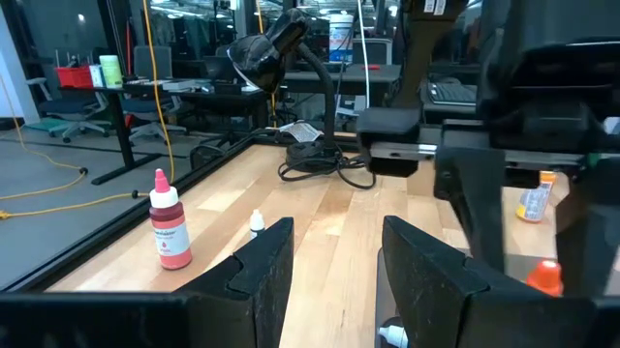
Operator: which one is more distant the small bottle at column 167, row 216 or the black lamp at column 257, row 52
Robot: black lamp
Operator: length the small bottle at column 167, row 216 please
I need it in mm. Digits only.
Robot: 118
